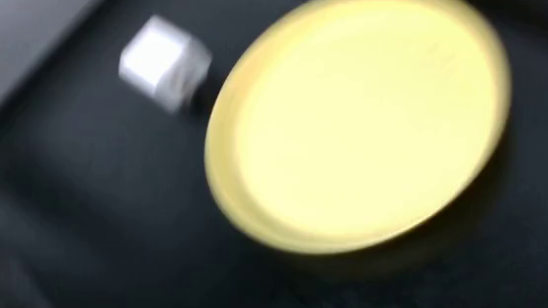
Question: Estimate the plate at [357, 113]'s real width, not how big it looks in the image.
Answer: 19.9 centimetres

Question: Determine the distance from the plate at [357, 113] to the white charger at [163, 61].
Answer: 15.3 centimetres

Question: What depth would a depth sensor at the camera report for the white charger at [163, 61]?
Answer: 43.8 centimetres

